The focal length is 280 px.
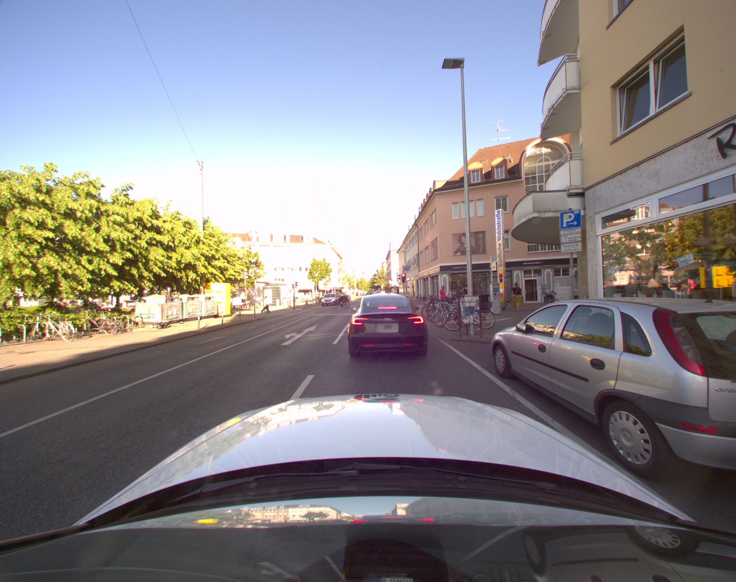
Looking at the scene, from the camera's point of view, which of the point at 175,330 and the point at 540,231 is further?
the point at 175,330

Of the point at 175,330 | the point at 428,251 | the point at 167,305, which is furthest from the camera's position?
the point at 428,251

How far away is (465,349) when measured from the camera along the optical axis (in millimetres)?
6939

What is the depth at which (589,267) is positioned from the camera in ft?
27.8

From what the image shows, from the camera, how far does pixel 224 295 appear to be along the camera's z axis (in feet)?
64.5

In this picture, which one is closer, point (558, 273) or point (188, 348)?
point (188, 348)

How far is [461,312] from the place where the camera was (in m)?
8.56

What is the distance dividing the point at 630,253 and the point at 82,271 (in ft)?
64.1

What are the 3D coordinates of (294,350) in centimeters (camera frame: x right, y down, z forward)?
(-209, 161, 737)

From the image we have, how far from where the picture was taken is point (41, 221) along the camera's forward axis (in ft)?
31.9

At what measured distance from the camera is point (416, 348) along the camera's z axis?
5.88 metres

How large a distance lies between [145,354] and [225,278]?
14.7 meters

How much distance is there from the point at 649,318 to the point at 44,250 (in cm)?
1695

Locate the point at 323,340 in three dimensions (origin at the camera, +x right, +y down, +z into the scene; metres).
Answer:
(-1.57, 1.60, 8.71)

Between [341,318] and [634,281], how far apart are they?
493 inches

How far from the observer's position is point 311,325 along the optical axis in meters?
12.9

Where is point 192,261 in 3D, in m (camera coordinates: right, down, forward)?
(-10.71, -1.63, 16.30)

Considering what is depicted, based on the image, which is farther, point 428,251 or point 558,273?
point 428,251

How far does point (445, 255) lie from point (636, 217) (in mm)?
19033

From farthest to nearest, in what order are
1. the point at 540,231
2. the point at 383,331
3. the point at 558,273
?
1. the point at 558,273
2. the point at 540,231
3. the point at 383,331

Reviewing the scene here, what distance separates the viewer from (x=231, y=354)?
287 inches

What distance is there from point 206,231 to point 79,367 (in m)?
15.1

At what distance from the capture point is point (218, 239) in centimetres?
2039
